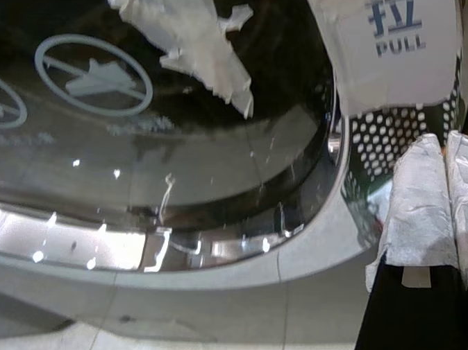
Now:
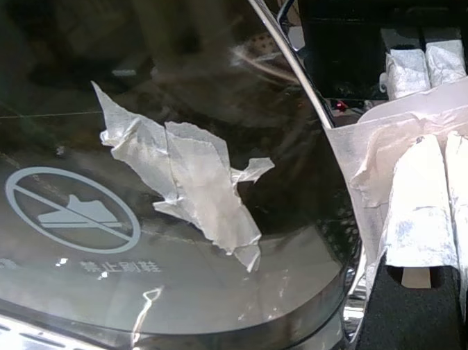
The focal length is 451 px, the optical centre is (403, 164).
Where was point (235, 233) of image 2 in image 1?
[230, 80]
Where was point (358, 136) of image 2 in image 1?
out of view
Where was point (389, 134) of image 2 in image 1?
out of view
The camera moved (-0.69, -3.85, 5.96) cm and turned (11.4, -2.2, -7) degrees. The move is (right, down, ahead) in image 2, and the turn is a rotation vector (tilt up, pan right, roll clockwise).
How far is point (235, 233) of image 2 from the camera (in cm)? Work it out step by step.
In image 1: (230, 80)
Lens distortion: small
Without the rotation = (230, 80) rotated by (-11.4, 2.2, 7) degrees = (259, 152)
Shift in y = 152 - 233 = -81 px
Pixels from centre = 152 - 164 = -12 px
Depth = (focal length · move down - pixels from centre · move ahead) / shift = (451 · (-3.85) - (-12) · 5.96) / (-81) = (-1736.35 - (-71.52)) / (-81) = -1664.83 / (-81) = 20.6 cm
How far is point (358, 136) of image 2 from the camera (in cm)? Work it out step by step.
In image 1: out of view, so can't triangulate
Estimated depth ≈ 11.8 cm
